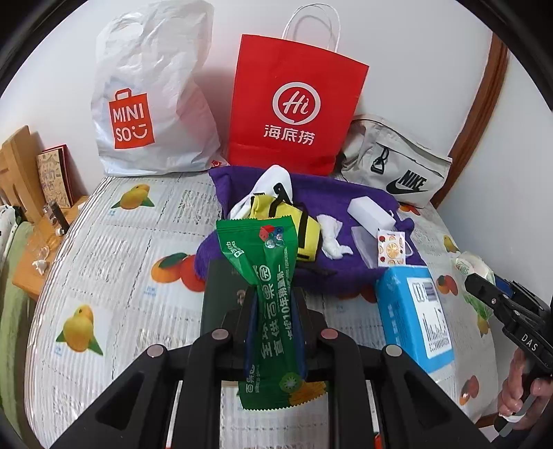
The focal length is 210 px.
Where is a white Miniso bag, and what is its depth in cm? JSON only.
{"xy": [149, 103], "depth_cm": 22.1}
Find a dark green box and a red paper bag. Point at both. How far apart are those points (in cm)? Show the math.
Dark green box: pixel (221, 296), depth ≈ 18.3 cm
Red paper bag: pixel (293, 103), depth ≈ 32.0 cm
Offset across the image ≈ 30.5 cm
Depth offset = 32.0 - 18.3 = 13.7 cm
Distance = √(offset across the image² + depth offset²) = √(30.5² + 13.7²) = 33.4 cm
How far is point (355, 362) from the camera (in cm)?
6.0
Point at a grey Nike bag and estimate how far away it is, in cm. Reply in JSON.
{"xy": [397, 169], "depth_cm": 40.7}
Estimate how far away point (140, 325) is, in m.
0.195
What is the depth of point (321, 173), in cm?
44.2
